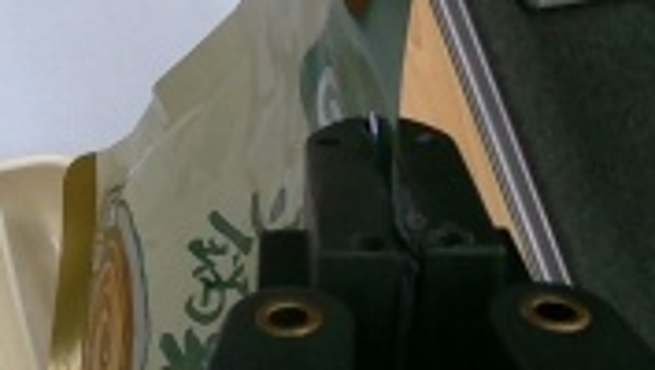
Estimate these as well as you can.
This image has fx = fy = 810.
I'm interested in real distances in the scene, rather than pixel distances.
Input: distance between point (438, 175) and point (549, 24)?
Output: ~57.8 in
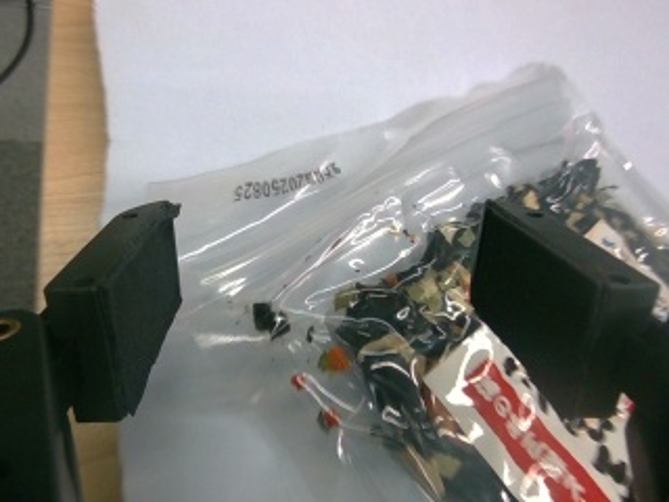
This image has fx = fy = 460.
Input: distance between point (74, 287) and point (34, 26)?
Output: ~47.2 in
